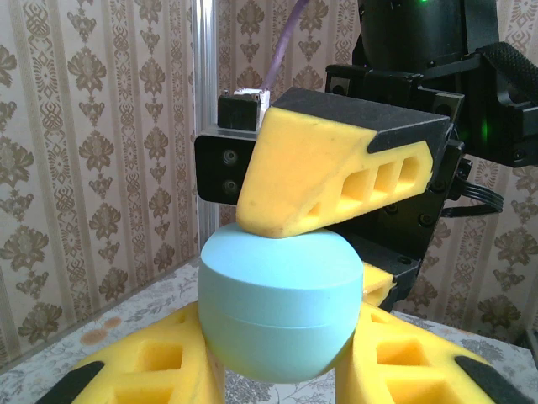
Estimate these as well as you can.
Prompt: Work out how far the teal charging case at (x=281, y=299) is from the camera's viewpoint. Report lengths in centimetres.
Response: 6 cm

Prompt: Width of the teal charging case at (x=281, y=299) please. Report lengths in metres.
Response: 0.04 m

